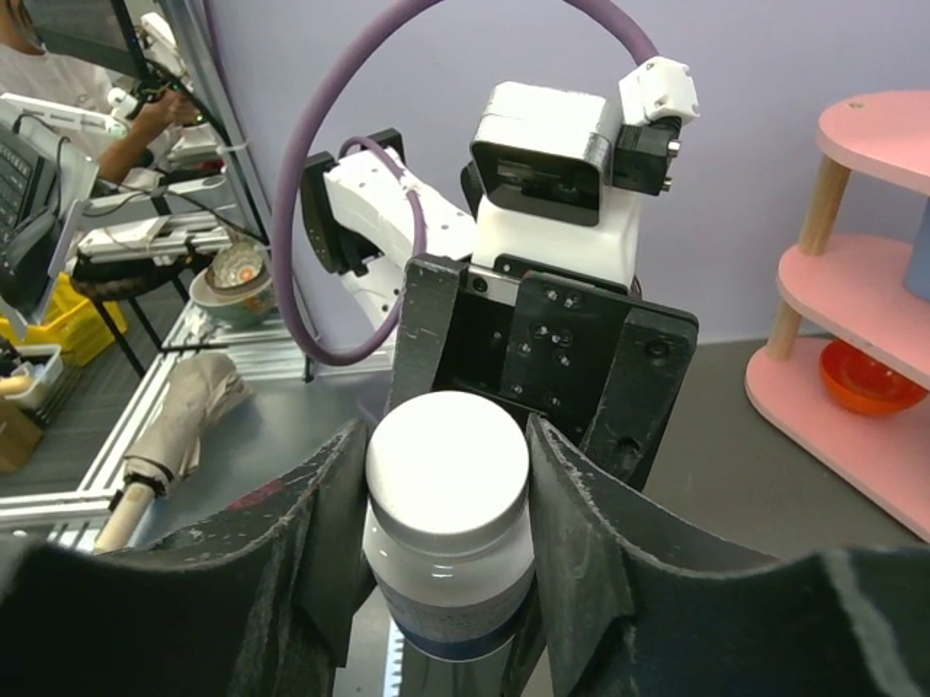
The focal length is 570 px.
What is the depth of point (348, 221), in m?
0.478
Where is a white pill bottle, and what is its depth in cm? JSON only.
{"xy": [446, 543], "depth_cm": 12.5}
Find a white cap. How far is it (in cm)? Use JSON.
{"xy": [446, 468], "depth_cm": 13.2}
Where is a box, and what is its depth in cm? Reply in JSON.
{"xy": [21, 434], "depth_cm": 194.4}
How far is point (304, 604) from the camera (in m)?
0.073
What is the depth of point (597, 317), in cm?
19.1
